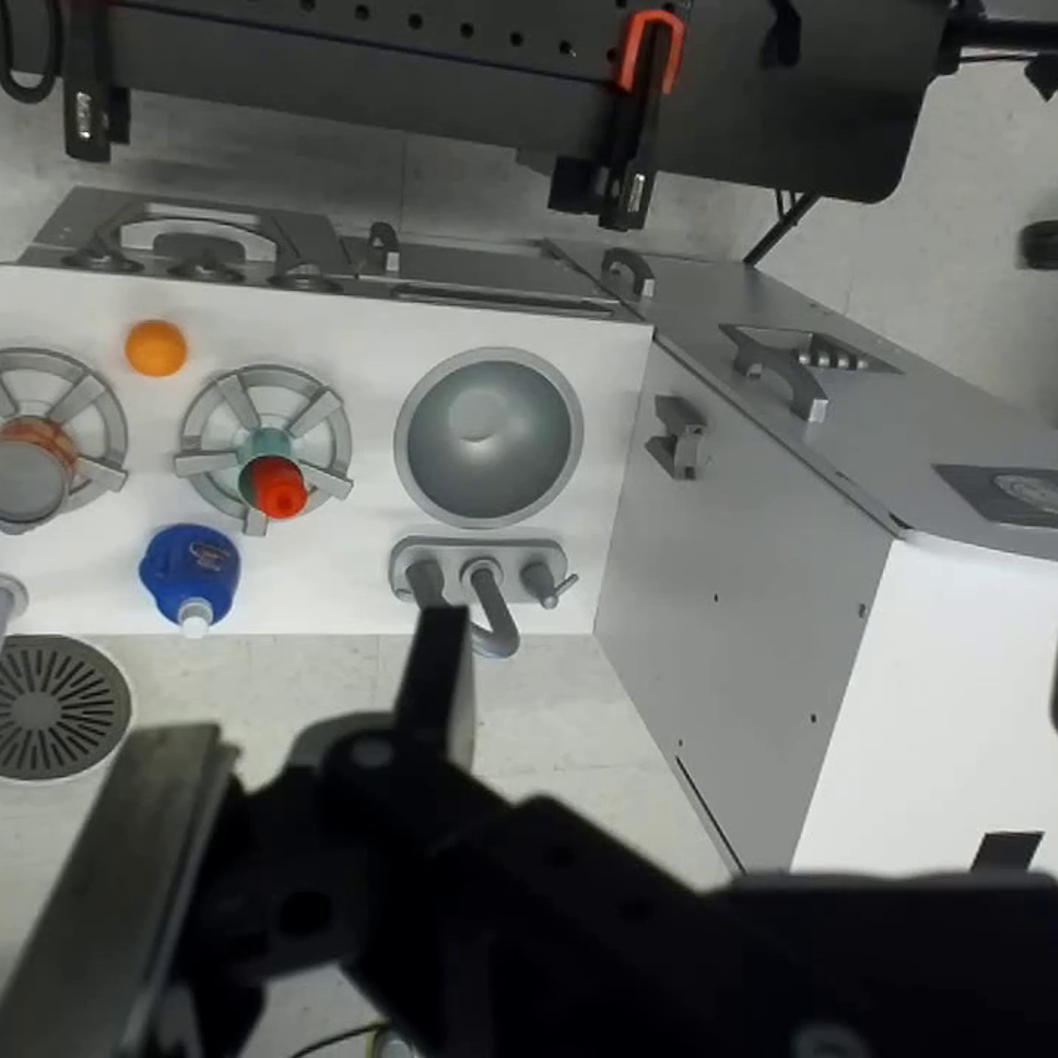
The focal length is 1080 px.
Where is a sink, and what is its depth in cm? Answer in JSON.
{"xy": [490, 440], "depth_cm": 92.4}
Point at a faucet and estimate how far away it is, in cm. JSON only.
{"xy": [492, 607], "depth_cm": 88.8}
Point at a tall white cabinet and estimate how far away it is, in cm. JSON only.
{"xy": [732, 588], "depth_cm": 75.3}
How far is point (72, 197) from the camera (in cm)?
103.5
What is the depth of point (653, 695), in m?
0.872
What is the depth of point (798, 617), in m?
0.664
